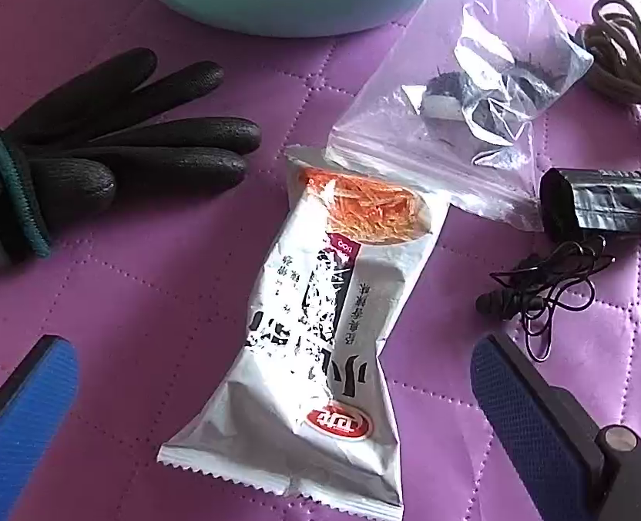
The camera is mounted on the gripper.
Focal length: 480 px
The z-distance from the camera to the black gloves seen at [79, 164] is 15.8 cm.
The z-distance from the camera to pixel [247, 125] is 18.9 cm.
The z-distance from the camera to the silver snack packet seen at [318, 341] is 14.7 cm.
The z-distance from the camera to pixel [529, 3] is 18.2 cm.
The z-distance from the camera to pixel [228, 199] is 19.3 cm.
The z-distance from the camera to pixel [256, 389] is 12.7 cm.
